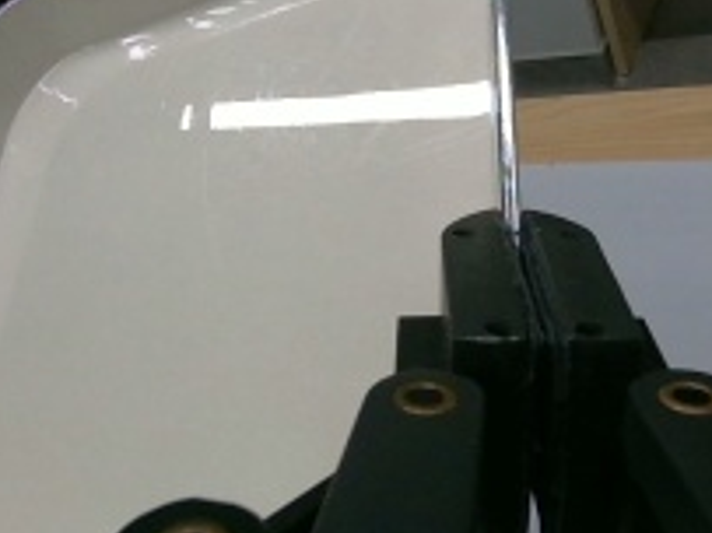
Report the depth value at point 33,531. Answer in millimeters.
201
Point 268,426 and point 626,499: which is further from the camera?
point 268,426
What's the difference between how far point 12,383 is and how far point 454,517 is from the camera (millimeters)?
170
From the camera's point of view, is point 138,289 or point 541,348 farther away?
point 138,289
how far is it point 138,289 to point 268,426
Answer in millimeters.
62
